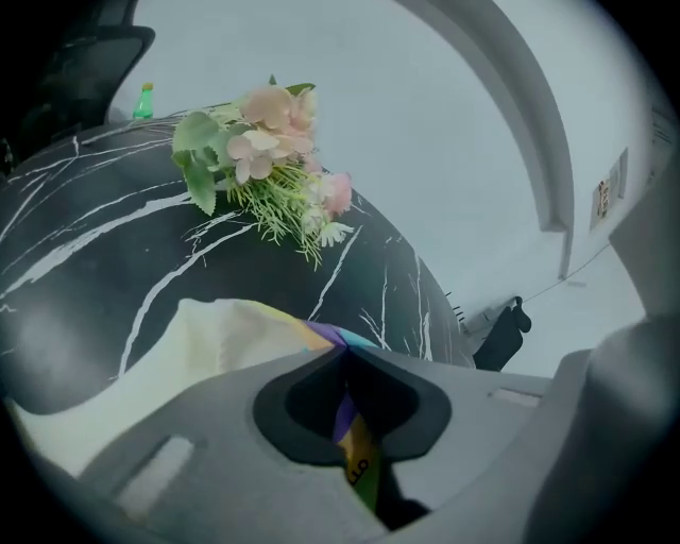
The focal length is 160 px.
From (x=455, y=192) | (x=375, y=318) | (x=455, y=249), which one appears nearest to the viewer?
(x=375, y=318)

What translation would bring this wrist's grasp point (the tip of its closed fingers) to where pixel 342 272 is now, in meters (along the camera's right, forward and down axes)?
(-0.008, 0.058, -0.048)

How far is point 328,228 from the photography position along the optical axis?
13.1cm

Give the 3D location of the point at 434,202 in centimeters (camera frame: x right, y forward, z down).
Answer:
(39.6, 61.5, -28.1)

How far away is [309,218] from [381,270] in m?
0.139

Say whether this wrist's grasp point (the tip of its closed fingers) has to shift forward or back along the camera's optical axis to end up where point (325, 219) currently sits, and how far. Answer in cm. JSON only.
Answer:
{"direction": "forward", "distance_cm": 2.1}

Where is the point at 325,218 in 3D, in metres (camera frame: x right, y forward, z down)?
(-0.014, 0.131, -0.041)

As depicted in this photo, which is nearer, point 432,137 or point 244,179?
point 244,179

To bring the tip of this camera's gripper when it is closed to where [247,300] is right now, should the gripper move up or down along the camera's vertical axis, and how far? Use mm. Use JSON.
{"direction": "up", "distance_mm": 32}

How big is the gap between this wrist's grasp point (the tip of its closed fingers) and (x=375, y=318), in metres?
0.057

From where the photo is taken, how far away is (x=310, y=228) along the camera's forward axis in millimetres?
125

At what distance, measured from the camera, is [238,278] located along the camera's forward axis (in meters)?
0.096

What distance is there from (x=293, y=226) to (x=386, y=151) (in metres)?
0.576

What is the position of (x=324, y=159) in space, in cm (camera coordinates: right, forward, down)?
(-6.8, 53.8, -40.4)

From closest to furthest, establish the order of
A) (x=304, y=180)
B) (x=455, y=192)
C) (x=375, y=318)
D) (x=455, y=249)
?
(x=304, y=180) → (x=375, y=318) → (x=455, y=192) → (x=455, y=249)

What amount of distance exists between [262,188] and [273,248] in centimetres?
4.8

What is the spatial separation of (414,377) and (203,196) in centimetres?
17.2

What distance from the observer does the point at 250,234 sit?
120 mm

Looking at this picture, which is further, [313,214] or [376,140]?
[376,140]

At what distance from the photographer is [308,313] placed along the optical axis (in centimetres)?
11.6

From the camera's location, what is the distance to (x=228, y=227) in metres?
0.110

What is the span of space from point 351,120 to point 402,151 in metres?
0.212

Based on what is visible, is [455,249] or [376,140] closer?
[376,140]

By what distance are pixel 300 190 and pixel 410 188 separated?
0.624 metres

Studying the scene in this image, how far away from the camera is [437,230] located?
2.304 ft

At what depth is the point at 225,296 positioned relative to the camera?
0.278 ft

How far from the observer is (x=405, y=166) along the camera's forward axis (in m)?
0.530
